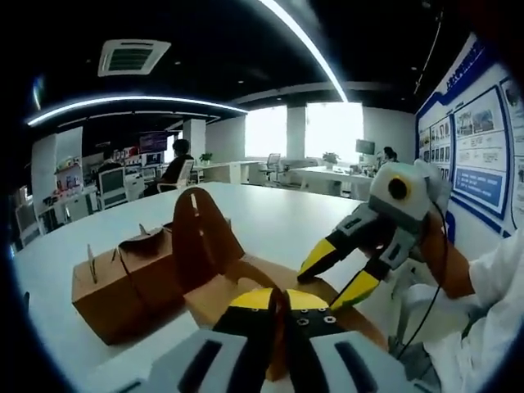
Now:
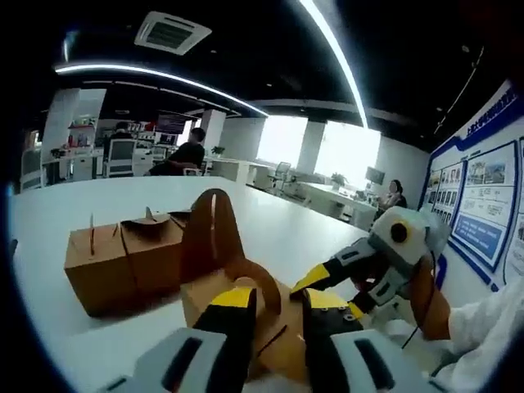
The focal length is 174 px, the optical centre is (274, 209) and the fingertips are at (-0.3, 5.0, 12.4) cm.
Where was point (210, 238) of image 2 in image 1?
[202, 243]
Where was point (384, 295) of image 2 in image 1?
[397, 257]
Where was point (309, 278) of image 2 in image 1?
[315, 256]
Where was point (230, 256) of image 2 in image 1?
[227, 258]
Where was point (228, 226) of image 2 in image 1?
[218, 226]
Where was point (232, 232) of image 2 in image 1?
[224, 231]
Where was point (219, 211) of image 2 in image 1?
[202, 211]
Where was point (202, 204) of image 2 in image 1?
[182, 207]
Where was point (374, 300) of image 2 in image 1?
[388, 265]
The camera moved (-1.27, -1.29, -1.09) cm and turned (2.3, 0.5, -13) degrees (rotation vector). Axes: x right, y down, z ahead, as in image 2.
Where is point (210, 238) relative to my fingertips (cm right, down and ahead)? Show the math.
Same point in image 1: (202, 243)
Lens distortion: too large to triangulate
Depth ≈ 15.6 cm
Right of the camera ≈ -6.2 cm
Down from the camera ≈ 2.8 cm
Offset = (right, down, depth) - fingertips = (-6.2, 2.8, 15.6) - (-0.3, 5.0, 12.4) = (-5.9, -2.2, 3.2) cm
Would the fingertips close on that exact spot? no
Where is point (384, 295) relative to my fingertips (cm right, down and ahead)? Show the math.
Same point in image 1: (397, 257)
Lens distortion: too large to triangulate
Depth ≈ 14.0 cm
Right of the camera ≈ 11.7 cm
Down from the camera ≈ 9.1 cm
Offset = (right, down, depth) - fingertips = (11.7, 9.1, 14.0) - (-0.3, 5.0, 12.4) = (12.0, 4.1, 1.6) cm
Would the fingertips close on that exact spot? no
